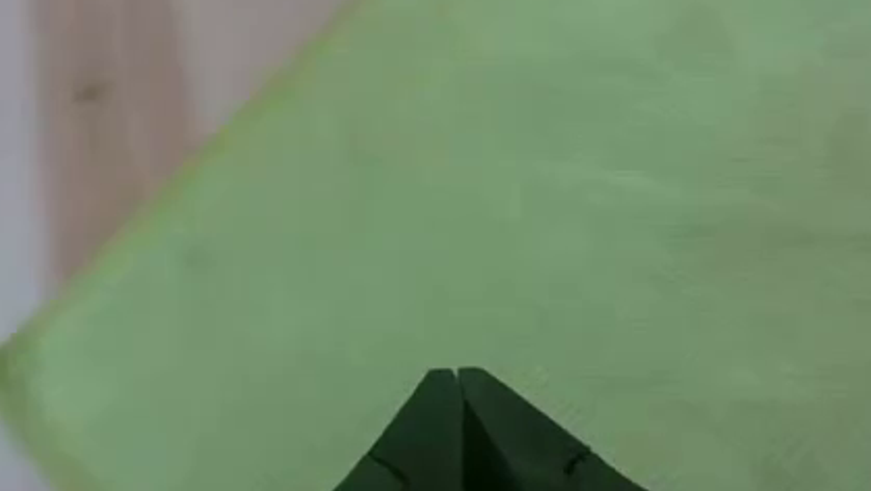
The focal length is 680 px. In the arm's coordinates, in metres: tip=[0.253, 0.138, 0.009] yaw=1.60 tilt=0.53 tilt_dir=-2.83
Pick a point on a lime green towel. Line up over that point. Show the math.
Lime green towel: pixel (639, 169)
Where the gripper would land: (460, 390)
Gap right in the image ≈ 0.037 m
Gap up in the image ≈ 0.044 m
Image right, in the arm's axes = (cos(yaw), sin(yaw)) = (cos(1.60), sin(1.60)) = (-0.029, 1.000)
Image up, in the arm's axes = (-sin(yaw), cos(yaw)) = (-1.000, -0.029)
Move = gap right × image right + gap up × image up = 0.037 × (-0.029, 1.000) + 0.044 × (-1.000, -0.029) = (-0.045, 0.036) m
Goal = tip + move = (0.253, 0.138) + (-0.045, 0.036) = (0.208, 0.174) m
Distance to move = √((-0.045)² + 0.036²) = 0.058 m
Lined up to begin with (within 0.02 m)? 0.058 ≥ 0.02, so no
